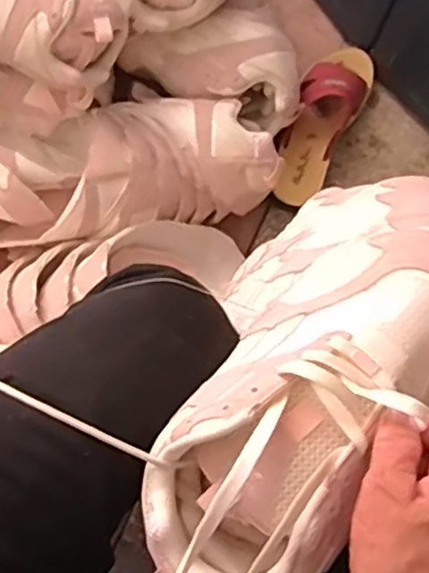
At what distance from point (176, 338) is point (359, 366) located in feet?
0.37

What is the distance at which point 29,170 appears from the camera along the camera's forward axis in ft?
2.33

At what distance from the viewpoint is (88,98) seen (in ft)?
2.41

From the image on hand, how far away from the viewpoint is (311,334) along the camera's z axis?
0.39 m

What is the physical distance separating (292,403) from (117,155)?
0.43m

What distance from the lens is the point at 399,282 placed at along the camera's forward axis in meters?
0.38

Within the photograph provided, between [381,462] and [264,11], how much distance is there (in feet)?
2.00

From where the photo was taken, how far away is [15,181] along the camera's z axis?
701 mm

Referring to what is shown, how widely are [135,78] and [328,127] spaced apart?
0.816ft

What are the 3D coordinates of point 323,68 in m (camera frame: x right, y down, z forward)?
(0.138, -0.276, 0.892)

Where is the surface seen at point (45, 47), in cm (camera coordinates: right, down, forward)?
(-16.7, -23.4, 68.0)

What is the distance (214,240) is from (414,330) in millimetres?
470

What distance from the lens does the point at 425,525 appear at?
11.95 inches

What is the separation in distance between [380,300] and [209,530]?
0.553ft

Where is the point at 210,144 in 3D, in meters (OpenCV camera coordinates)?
(-0.005, -0.154, 0.759)

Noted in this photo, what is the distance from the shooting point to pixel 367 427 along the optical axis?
365 mm

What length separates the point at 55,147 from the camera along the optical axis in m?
0.81

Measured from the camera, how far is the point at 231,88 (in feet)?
2.57
